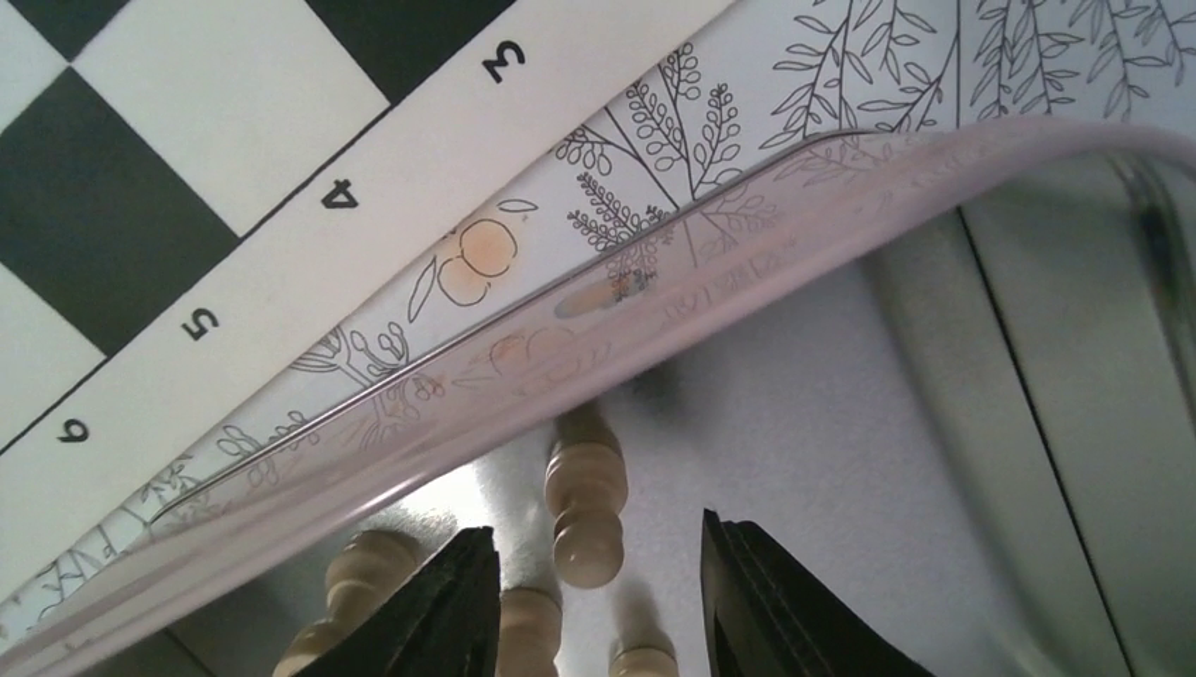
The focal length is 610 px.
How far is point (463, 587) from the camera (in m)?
0.075
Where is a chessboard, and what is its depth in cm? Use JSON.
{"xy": [255, 144], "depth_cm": 10.3}
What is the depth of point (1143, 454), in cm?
12.8
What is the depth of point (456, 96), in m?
0.102
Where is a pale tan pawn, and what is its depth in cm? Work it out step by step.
Pixel: (587, 471)
Opposite edges: (546, 496), (626, 496)
Size in pixels = 626 - 546 = 80 px
Actual size ≈ 1.5 cm
Depth = focal length · actual size / size in pixels = 610 · 1.5 / 80 = 11.4 cm
